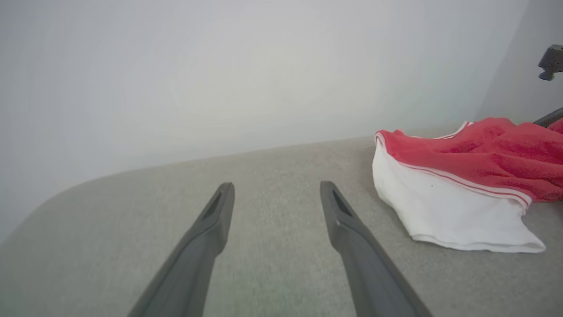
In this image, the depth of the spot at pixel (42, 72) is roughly 337 mm.
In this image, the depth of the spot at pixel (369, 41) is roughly 439 mm.
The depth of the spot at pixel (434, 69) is 511 mm.
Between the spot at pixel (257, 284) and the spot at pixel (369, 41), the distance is 474 mm.
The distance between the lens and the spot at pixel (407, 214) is 191 mm.
